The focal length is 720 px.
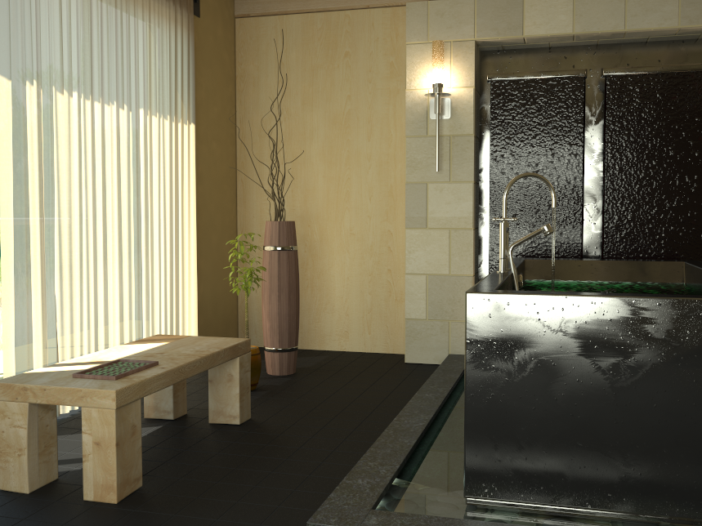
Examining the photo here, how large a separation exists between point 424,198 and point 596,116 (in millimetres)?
1271

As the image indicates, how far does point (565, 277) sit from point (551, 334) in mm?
1912

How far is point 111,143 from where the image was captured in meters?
4.01

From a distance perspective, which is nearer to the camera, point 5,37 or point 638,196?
point 5,37

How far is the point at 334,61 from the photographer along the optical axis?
530cm

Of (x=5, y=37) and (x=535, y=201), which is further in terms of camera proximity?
(x=535, y=201)

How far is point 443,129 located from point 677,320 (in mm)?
2797

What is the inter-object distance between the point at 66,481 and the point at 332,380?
6.34 ft

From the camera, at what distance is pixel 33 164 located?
3430mm

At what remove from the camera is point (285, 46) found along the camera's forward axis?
213 inches

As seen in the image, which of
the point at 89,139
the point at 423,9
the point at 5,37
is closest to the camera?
the point at 5,37

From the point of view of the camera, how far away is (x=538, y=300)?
235cm

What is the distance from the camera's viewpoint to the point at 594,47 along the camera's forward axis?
476 cm

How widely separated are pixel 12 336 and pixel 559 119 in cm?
336

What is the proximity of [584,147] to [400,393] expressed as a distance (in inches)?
78.3

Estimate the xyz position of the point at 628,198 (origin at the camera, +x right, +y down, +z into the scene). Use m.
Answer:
(1.74, -0.41, 4.49)

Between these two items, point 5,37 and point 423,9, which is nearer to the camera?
point 5,37

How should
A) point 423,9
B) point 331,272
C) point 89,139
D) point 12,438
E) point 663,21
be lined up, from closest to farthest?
point 12,438, point 89,139, point 663,21, point 423,9, point 331,272

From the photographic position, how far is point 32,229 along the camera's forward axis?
11.3 feet

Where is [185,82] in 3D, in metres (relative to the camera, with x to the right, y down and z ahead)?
(-1.07, -1.17, 4.74)

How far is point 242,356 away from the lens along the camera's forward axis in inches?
138

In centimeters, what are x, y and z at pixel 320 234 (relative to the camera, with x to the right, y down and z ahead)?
(-22, -22, 542)

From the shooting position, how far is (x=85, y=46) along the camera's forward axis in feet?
12.4
